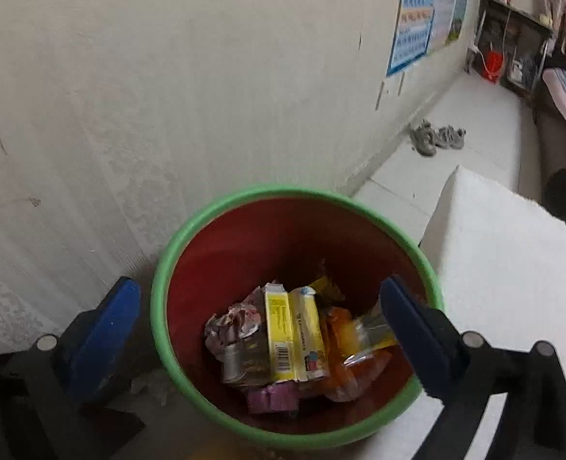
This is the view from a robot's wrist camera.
Question: How much distance lies between the spot at (421, 140) and the green-rimmed bin at (186, 230), point to point?
Options: 206.8 centimetres | 115.9 centimetres | 368.9 centimetres
Answer: 115.9 centimetres

Question: In terms of distance to the camera, which is greater: the spot at (421, 140) or the spot at (111, 188)?
Options: the spot at (421, 140) | the spot at (111, 188)
Answer: the spot at (421, 140)

Question: Straight-line distance, the spot at (156, 123) to the spot at (41, 115)?
Options: 2.7 centimetres | 6.0 centimetres | 13.0 centimetres
Answer: 13.0 centimetres

Question: If I'm looking through this camera, how far away is the green-rimmed bin at (186, 230)?
Options: 38.0 centimetres | 25.4 centimetres | 56.9 centimetres | 17.0 centimetres
Answer: 25.4 centimetres

Question: Which of the spot at (423, 266) and the spot at (172, 395) is at the front, depth-wise?
Options: the spot at (423, 266) | the spot at (172, 395)
Answer: the spot at (423, 266)

Question: Please estimate how far the spot at (423, 266) lies from the spot at (172, 395).
Options: 38.7 centimetres | 60.5 centimetres
Answer: 60.5 centimetres

Question: In this image, which is closer: the spot at (63, 37) or the spot at (41, 115)?
Options: the spot at (41, 115) | the spot at (63, 37)
Answer: the spot at (63, 37)

Question: What distance is the spot at (156, 123) from the camera at?
Options: 53.5 centimetres | 15.1 centimetres | 28.4 centimetres | 8.0 centimetres
Answer: 28.4 centimetres

